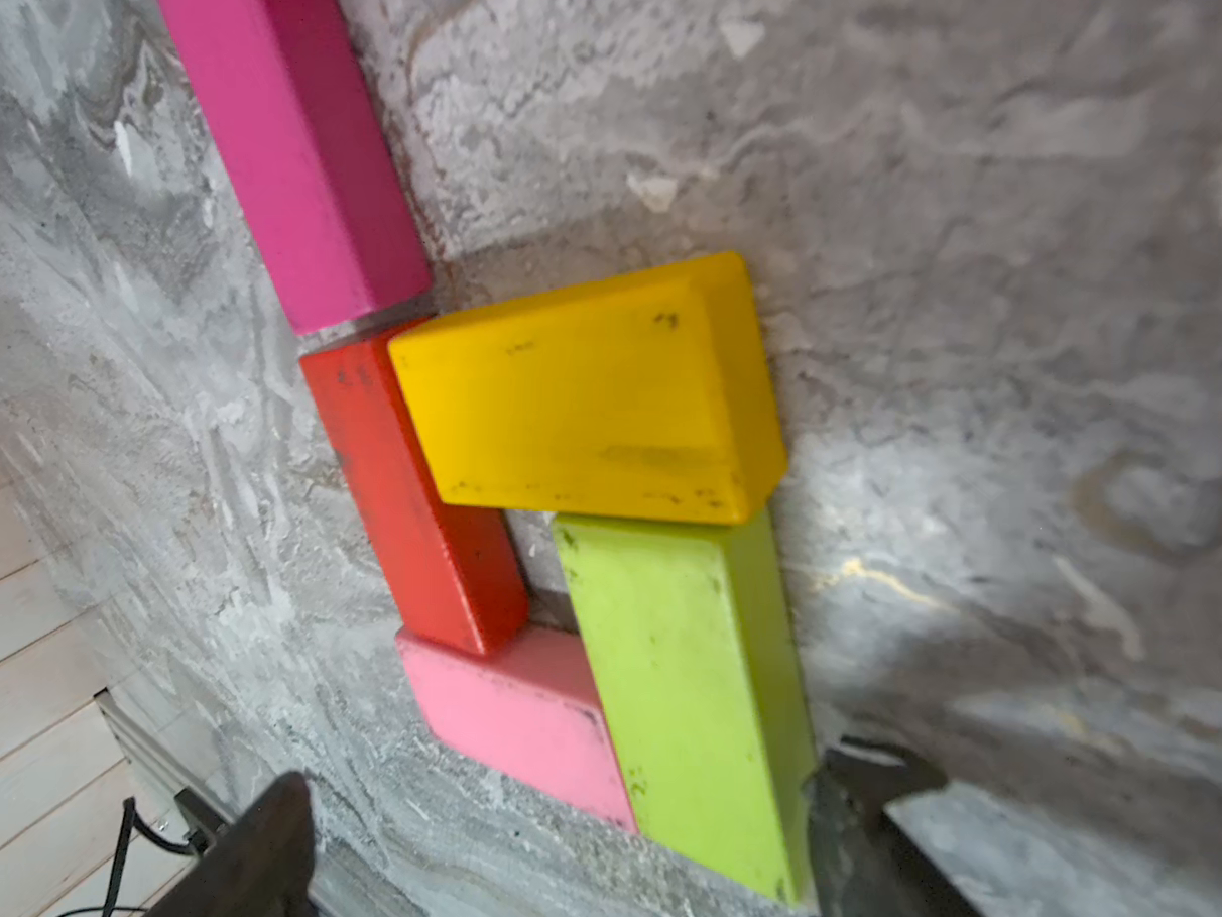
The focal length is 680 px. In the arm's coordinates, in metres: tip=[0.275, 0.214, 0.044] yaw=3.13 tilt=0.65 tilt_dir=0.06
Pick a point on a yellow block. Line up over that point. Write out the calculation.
Yellow block: at (592, 396)
Spot straight below the gripper: (649, 710)
Error right in the picture ≈ -0.012 m
Error up in the picture ≈ 0.050 m
Picture right, in the arm's axes = (cos(yaw), sin(yaw)) = (cos(3.13), sin(3.13)) = (-1.000, 0.012)
Picture up, in the arm's axes = (-sin(yaw), cos(yaw)) = (-0.012, -1.000)
Move = error right × picture right + error up × picture up = -0.012 × (-1.000, 0.012) + 0.050 × (-0.012, -1.000) = (0.011, -0.050) m
Goal = tip + move = (0.275, 0.214) + (0.011, -0.050) = (0.286, 0.164) m
Distance to move = √(0.011² + (-0.050)²) = 0.051 m
Lined up before the move (within 0.02 m)? 0.051 ≥ 0.02, so no
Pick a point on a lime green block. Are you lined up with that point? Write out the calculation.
Lime green block: at (683, 689)
Spot straight below the gripper: (649, 710)
Error right in the picture ≈ 0.006 m
Error up in the picture ≈ 0.009 m
Picture right, in the arm's axes = (cos(yaw), sin(yaw)) = (cos(3.13), sin(3.13)) = (-1.000, 0.012)
Picture up, in the arm's axes = (-sin(yaw), cos(yaw)) = (-0.012, -1.000)
Move = error right × picture right + error up × picture up = 0.006 × (-1.000, 0.012) + 0.009 × (-0.012, -1.000) = (-0.006, -0.009) m
Goal = tip + move = (0.275, 0.214) + (-0.006, -0.009) = (0.269, 0.205) m
Distance to move = √((-0.006)² + (-0.009)²) = 0.011 m
Lined up (within 0.02 m)? 0.011 < 0.02, so yes
